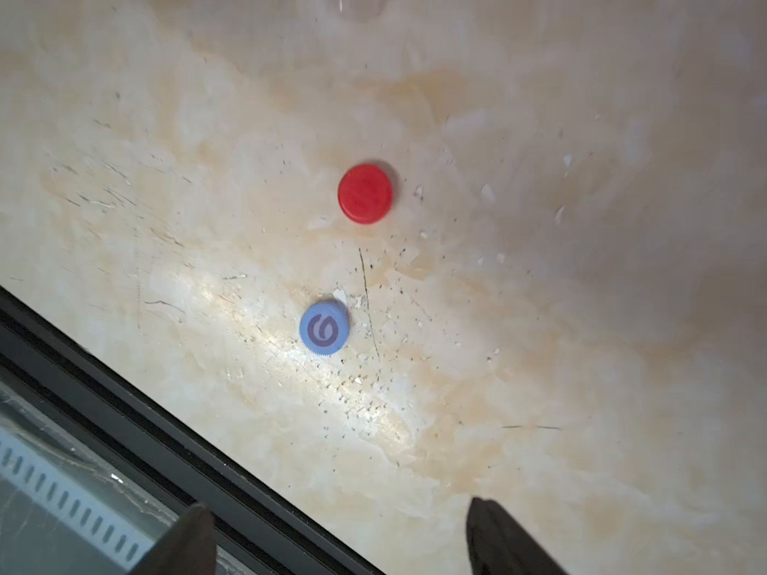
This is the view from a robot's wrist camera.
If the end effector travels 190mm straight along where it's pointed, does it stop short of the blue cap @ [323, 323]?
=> no
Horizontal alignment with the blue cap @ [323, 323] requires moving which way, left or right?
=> left
